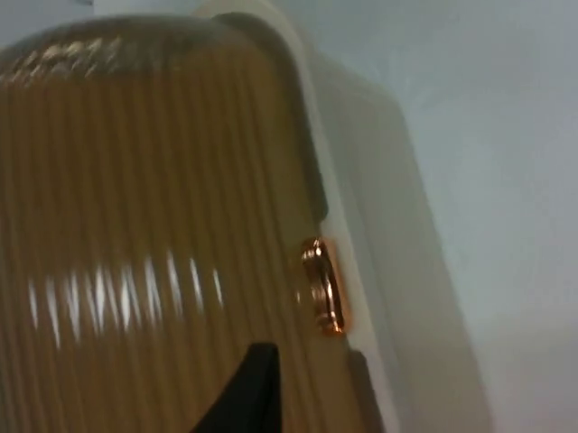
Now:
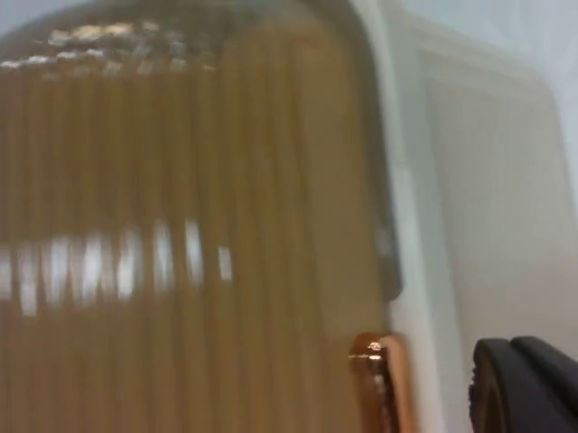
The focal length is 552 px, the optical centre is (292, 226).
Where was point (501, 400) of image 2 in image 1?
on the gripper
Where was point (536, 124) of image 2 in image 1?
[395, 125]
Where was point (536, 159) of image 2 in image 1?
[397, 148]
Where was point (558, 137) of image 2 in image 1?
[410, 132]
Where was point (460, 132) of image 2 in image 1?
[348, 125]
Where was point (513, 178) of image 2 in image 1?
[384, 160]
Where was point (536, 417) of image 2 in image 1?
on the gripper
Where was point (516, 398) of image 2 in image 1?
on the gripper
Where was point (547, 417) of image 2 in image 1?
on the gripper
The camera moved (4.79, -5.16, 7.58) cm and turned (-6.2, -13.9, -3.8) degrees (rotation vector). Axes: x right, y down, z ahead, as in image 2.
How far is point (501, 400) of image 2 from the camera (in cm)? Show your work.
Match in image 1: it moves with the camera, so can't triangulate
Depth by eye ≈ 9.8 cm
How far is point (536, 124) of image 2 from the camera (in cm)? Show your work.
Match in image 1: (395, 125)
Lens distortion: small
Corrected for the turn = (395, 125) rotated by (6.2, 13.9, 3.8) degrees = (558, 63)
Shift in y = 63 - 124 = -61 px
Pixels from centre = 63 - 226 = -163 px
Depth = (focal length * move down - pixels from centre * move ahead) / shift = (552 * (-5.16) - (-163) * 7.58) / (-61) = (-2848.32 - (-1235.54)) / (-61) = -1612.78 / (-61) = 26.4 cm
